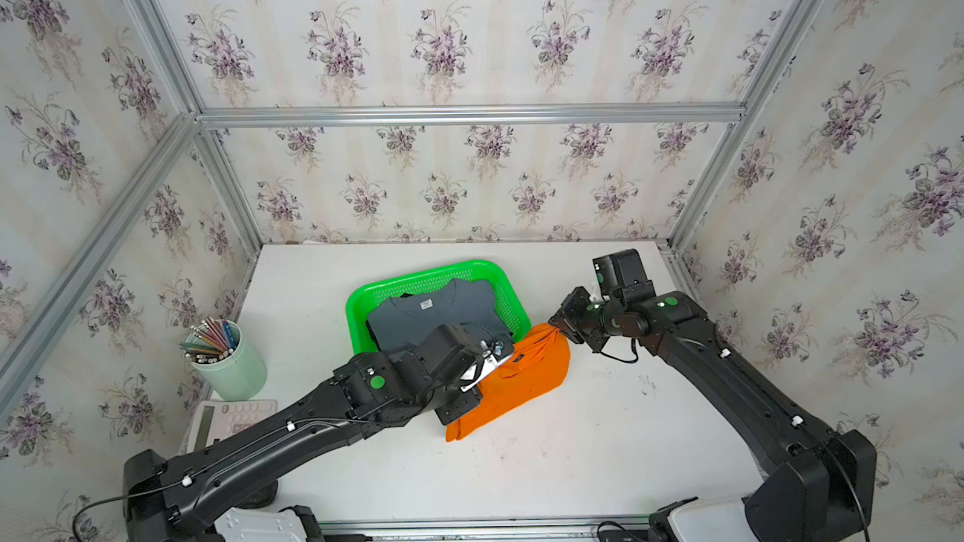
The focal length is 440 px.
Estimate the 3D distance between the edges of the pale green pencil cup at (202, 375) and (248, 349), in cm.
9.9
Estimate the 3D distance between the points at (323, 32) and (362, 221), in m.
0.48
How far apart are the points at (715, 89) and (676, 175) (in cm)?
21.6
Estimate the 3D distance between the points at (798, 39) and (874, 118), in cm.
22.7
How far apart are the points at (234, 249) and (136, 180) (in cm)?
39.3
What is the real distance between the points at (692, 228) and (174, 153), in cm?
124.9
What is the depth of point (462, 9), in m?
0.84
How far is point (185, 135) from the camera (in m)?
0.89
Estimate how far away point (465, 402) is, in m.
0.62
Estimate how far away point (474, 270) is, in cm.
106.5
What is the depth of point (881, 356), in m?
0.71
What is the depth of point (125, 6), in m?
0.77
